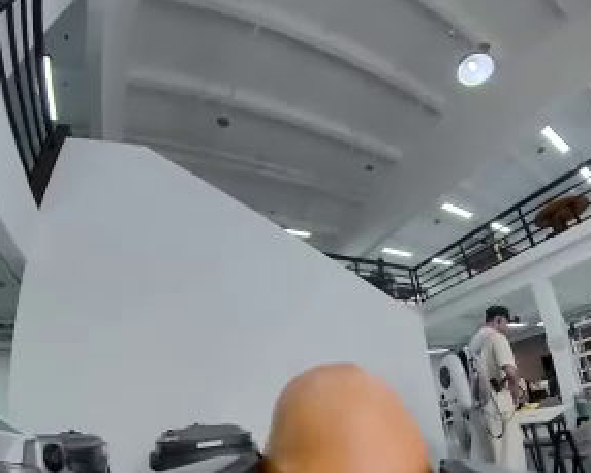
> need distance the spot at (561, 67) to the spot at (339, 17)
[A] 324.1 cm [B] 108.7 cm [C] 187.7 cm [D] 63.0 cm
A
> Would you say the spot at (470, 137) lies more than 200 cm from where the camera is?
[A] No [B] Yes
B
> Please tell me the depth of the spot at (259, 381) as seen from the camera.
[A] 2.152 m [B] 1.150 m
A
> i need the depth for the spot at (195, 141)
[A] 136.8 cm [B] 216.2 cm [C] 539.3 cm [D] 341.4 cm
C
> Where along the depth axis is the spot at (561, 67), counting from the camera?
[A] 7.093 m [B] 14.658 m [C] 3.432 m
C
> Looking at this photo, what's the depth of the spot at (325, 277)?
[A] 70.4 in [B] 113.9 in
B
